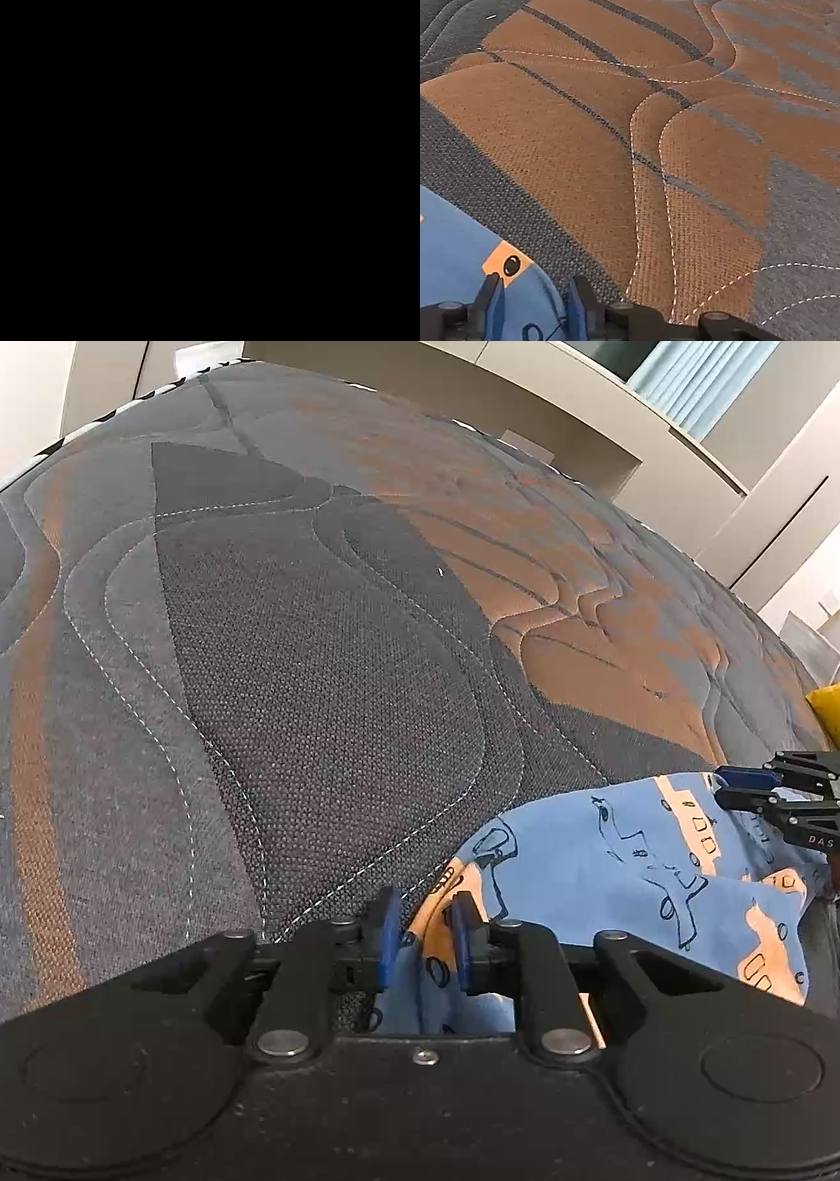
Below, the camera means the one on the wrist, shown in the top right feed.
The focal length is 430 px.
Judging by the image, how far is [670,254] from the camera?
19.9 cm

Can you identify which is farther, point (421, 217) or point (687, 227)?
point (687, 227)

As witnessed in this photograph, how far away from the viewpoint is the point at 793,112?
12.63 inches

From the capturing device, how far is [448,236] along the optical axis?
0.15 m

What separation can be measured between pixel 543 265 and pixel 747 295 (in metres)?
0.09

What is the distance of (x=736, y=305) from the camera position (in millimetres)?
185

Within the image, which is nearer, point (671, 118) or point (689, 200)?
point (689, 200)

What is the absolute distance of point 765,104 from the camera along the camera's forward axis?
0.32 meters

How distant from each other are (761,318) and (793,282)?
0.03 m

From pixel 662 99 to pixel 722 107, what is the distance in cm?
4.4

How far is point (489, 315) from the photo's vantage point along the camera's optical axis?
0.10m

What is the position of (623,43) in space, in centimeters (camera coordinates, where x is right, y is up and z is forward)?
(-0.3, 10.6, 35.1)

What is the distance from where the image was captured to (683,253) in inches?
7.92

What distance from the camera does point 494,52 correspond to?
0.31m

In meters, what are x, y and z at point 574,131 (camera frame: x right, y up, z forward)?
(-0.032, 0.023, 0.252)

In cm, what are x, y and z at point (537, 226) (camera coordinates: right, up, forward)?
(-4.2, -2.6, 19.5)

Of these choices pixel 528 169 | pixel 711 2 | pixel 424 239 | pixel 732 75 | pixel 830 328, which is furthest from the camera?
pixel 711 2

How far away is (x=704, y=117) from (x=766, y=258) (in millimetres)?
113

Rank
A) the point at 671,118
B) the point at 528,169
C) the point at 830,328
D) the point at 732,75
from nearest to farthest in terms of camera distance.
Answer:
the point at 830,328
the point at 528,169
the point at 671,118
the point at 732,75

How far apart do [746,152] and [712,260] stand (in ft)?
0.31

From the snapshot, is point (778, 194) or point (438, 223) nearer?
point (438, 223)

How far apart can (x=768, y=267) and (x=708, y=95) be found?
0.15 m

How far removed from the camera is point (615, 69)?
31.5cm
